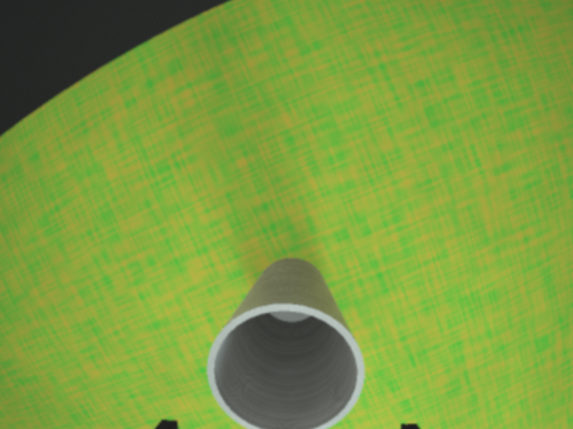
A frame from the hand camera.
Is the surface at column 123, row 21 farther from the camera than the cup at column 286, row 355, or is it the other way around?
the surface at column 123, row 21
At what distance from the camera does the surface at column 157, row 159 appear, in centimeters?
26.7 cm
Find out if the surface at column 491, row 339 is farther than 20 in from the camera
no
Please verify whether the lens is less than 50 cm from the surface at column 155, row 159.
yes
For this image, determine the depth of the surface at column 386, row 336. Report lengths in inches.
11.0 in
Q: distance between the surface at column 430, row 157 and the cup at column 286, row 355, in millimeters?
154 mm
